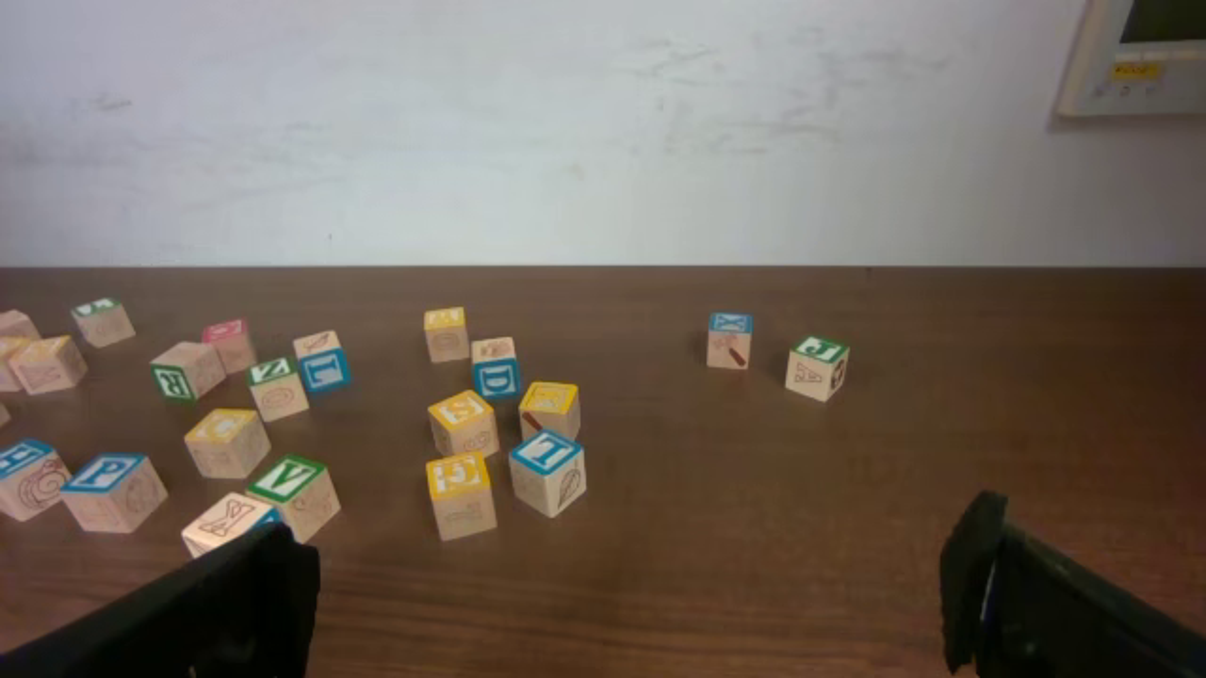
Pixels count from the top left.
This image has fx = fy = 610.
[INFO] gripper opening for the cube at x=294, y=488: 1.6 inches
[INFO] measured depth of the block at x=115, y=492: 12.7 inches
